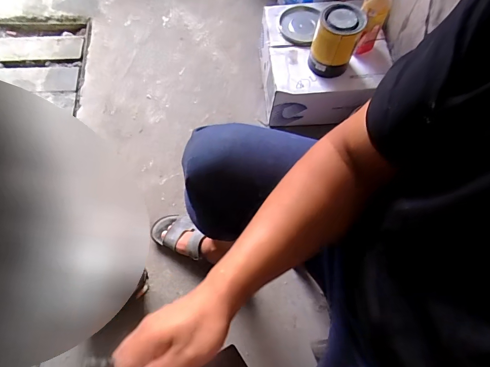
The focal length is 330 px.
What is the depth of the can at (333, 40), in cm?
86.6
